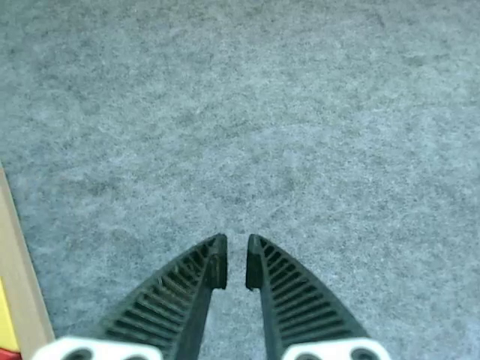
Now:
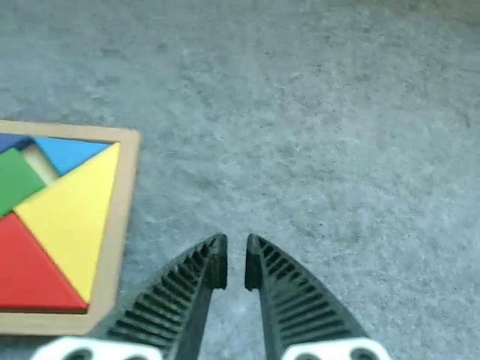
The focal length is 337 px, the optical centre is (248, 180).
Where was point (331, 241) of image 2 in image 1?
[264, 199]
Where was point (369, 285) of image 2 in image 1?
[318, 233]
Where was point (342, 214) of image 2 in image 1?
[268, 167]
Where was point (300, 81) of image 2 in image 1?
[183, 38]
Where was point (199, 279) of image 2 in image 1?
on the gripper
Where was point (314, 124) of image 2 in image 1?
[212, 79]
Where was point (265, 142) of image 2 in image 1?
[161, 117]
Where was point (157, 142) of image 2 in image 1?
[33, 160]
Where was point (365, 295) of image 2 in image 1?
[317, 245]
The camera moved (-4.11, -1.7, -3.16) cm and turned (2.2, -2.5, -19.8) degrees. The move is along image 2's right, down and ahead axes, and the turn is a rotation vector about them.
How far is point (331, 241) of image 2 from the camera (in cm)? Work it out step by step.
Match in image 1: (264, 199)
Lens distortion: small
With the camera's turn undone = (264, 199) rotated by (-2.2, 2.5, 19.8) degrees = (269, 219)
Shift in x = 269 − 331 = -62 px
Pixels from centre = 269 − 248 = 21 px
Depth = (focal length × move right − pixels from centre × move ahead) ÷ shift = (337 × (-4.11) − 21 × (-3.16)) ÷ (-62) = (-1385.07 − (-66.36)) ÷ (-62) = -1318.71 ÷ (-62) = 21.3 cm
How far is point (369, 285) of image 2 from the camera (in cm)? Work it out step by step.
Match in image 1: (318, 233)
Lens distortion: small
With the camera's turn undone = (318, 233) rotated by (-2.2, 2.5, 19.8) degrees = (309, 270)
Shift in x = 309 − 369 = -60 px
Pixels from centre = 309 − 248 = 61 px
Depth = (focal length × move right − pixels from centre × move ahead) ÷ shift = (337 × (-4.11) − 61 × (-3.16)) ÷ (-60) = (-1385.07 − (-192.76)) ÷ (-60) = -1192.31 ÷ (-60) = 19.9 cm
